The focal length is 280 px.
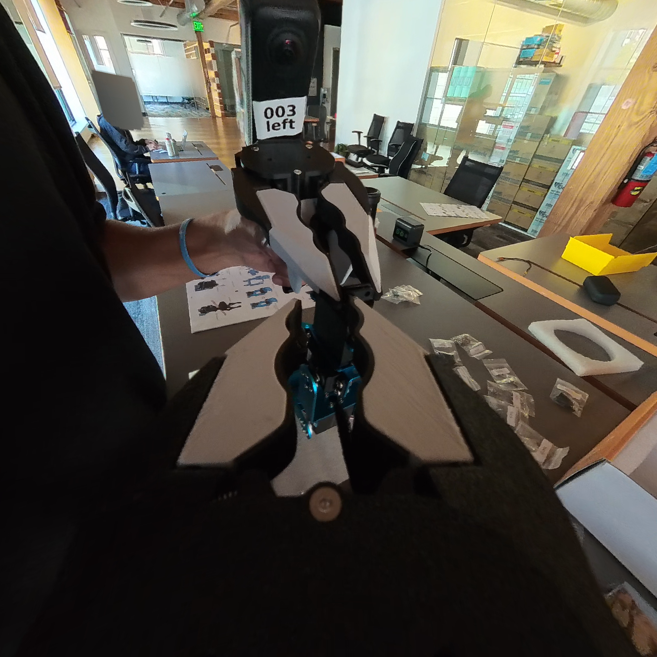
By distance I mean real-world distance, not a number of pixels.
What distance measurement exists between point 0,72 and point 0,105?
0.127 feet

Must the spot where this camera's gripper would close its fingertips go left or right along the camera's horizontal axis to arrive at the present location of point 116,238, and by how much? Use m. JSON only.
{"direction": "left", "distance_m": 0.228}

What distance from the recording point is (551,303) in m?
0.60

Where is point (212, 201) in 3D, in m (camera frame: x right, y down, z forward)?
(-0.803, -0.878, 1.905)

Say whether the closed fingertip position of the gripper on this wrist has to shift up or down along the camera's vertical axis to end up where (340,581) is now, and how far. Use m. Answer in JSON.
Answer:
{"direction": "down", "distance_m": 0.054}

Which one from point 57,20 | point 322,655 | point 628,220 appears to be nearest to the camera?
point 322,655

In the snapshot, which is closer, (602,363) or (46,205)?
(46,205)

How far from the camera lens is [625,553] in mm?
257

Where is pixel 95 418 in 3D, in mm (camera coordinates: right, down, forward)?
(-159, 62, 188)

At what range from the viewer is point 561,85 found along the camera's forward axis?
313.6cm

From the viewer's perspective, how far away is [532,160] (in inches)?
138.96

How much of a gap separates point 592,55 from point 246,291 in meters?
4.66

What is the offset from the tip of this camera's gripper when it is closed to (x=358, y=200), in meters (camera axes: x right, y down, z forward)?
(0.022, -0.075, 0.043)

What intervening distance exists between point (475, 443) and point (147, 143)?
15.505ft

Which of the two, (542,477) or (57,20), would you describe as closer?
(542,477)

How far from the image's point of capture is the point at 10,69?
6.70 inches

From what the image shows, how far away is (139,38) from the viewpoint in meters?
4.93

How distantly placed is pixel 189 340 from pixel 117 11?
7.69 metres

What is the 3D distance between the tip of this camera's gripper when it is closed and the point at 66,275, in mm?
164

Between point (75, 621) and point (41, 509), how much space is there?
0.17 metres

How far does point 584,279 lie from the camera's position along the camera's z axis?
46.23 inches

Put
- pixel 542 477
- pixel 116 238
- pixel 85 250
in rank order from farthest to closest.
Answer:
pixel 116 238 → pixel 85 250 → pixel 542 477

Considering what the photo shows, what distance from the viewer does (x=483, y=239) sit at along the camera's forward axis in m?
3.63

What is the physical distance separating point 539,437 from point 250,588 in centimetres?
43.4

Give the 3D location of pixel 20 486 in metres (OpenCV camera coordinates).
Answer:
(-0.155, 0.079, 0.139)

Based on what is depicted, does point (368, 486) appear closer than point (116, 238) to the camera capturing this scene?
Yes

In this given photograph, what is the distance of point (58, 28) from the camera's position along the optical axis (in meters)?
4.25
